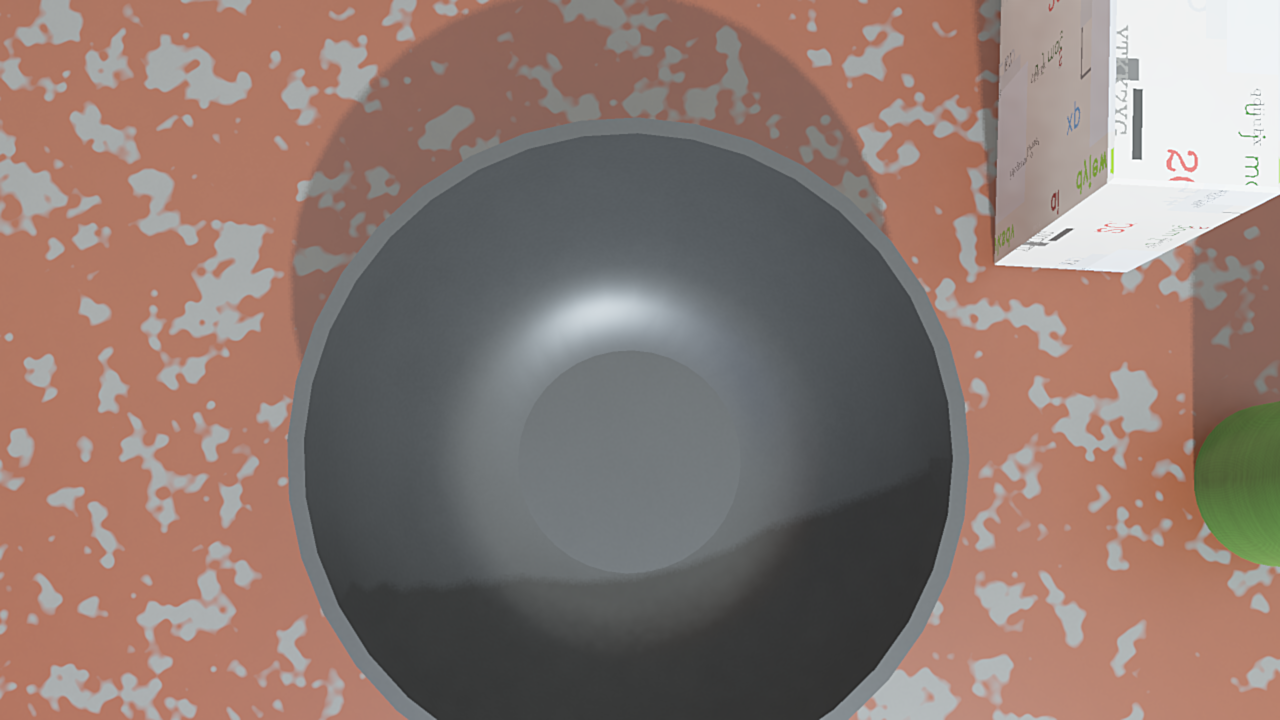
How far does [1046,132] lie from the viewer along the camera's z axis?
0.877 feet

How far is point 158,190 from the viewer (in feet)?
1.00

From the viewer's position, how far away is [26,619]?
0.29 meters

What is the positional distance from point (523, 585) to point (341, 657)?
0.04 metres

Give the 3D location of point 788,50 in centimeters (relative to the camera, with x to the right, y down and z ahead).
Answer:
(3.3, -7.0, 30.8)

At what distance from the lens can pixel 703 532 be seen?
291 millimetres

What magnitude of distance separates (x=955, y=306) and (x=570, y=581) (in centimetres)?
10.3

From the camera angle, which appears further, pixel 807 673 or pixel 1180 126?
pixel 807 673

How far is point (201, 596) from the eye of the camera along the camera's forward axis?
0.962ft

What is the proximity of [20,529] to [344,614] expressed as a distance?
96 mm

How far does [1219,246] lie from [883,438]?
9.5 cm

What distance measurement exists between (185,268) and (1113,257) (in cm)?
20.0

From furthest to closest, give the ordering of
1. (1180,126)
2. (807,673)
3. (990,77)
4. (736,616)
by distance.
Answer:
(990,77)
(736,616)
(807,673)
(1180,126)

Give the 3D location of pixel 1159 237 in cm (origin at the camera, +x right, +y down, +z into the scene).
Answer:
(10.1, -2.4, 26.7)

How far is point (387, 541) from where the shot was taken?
0.27 meters

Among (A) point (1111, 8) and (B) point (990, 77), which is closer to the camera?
(A) point (1111, 8)

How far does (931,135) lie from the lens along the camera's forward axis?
30.6 cm

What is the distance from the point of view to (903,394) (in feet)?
0.87

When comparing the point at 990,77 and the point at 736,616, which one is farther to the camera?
the point at 990,77

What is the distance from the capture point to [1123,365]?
0.30 meters

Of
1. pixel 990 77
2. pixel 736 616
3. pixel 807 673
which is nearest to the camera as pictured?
pixel 807 673

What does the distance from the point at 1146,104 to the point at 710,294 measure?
9.7 centimetres

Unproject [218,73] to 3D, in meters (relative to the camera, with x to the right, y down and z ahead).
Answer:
(-0.094, -0.064, 0.307)
